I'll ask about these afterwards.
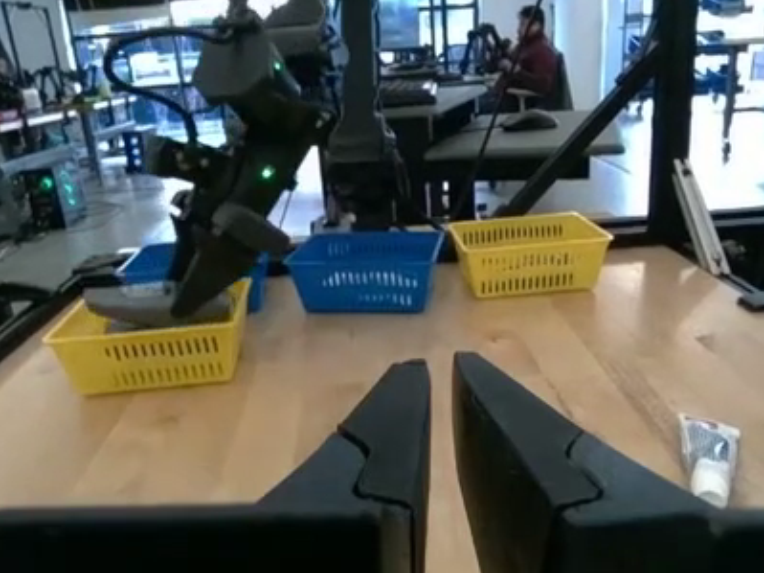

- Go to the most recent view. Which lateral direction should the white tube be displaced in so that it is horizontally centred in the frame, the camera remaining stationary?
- left
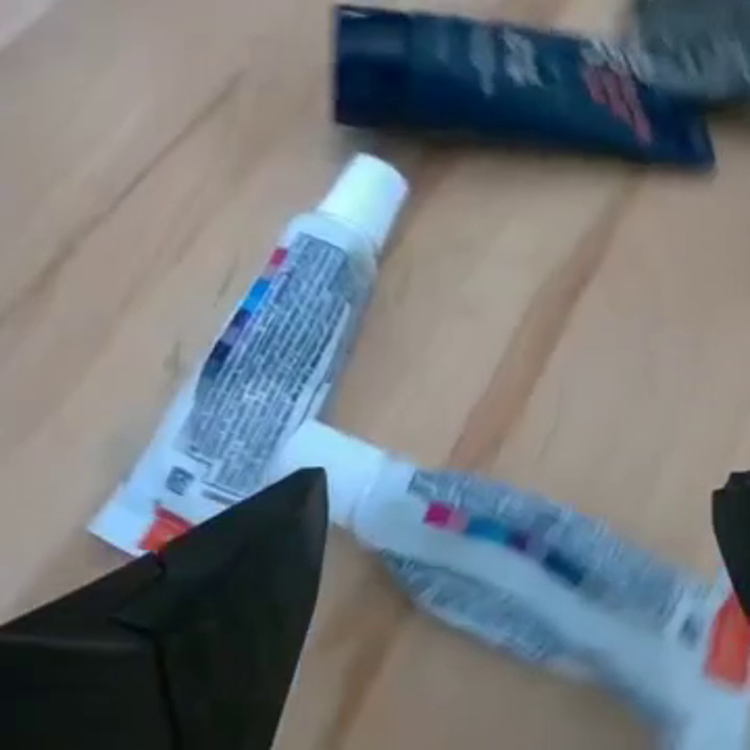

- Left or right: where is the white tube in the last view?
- left
